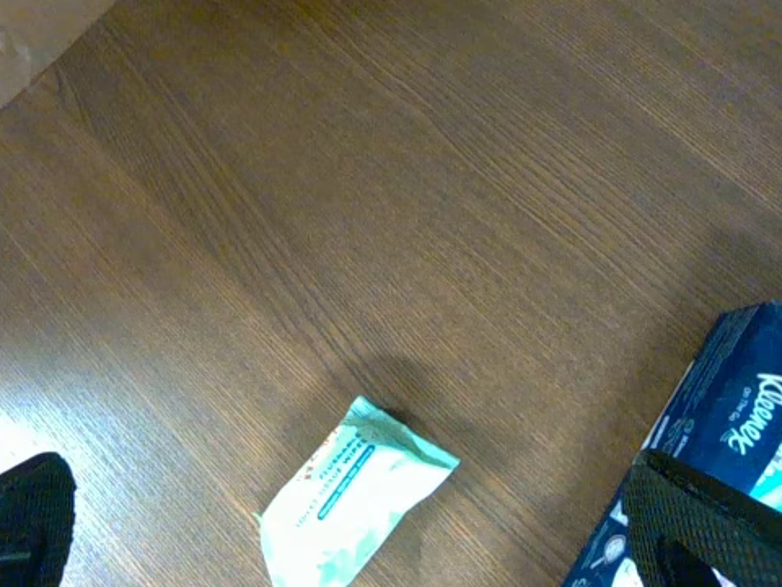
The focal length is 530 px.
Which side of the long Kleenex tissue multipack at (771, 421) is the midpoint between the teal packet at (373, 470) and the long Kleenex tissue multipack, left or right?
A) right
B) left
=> B
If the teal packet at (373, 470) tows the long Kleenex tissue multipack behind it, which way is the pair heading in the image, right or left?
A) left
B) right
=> A
